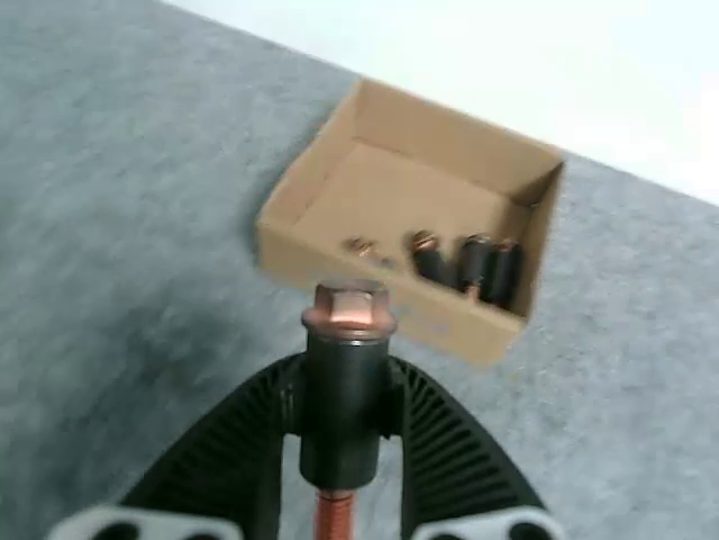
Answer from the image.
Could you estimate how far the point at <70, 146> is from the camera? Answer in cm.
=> 34.8 cm
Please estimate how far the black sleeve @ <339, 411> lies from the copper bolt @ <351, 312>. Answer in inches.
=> 0.9 in
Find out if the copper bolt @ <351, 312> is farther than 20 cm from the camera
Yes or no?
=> No
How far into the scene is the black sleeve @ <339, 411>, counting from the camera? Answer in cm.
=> 11.3 cm
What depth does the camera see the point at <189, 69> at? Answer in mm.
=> 417 mm
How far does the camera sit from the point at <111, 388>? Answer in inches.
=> 10.2 in
